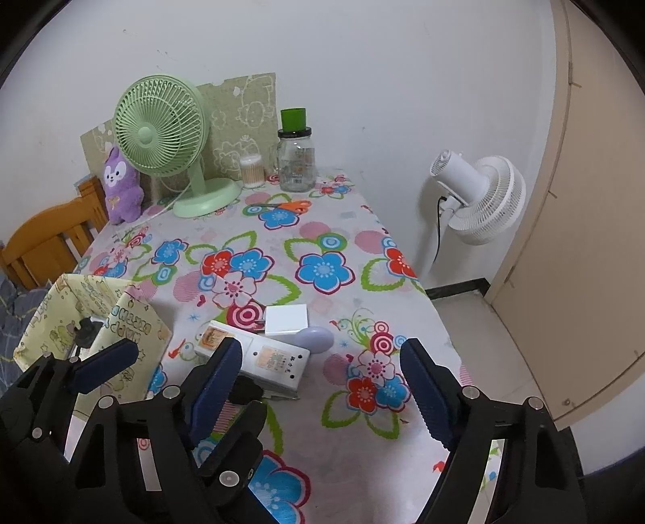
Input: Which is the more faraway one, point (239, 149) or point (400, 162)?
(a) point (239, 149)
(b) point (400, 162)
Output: (b)
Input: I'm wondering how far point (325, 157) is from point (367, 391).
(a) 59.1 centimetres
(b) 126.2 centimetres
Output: (a)
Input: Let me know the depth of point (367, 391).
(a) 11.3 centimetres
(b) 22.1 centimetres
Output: (b)
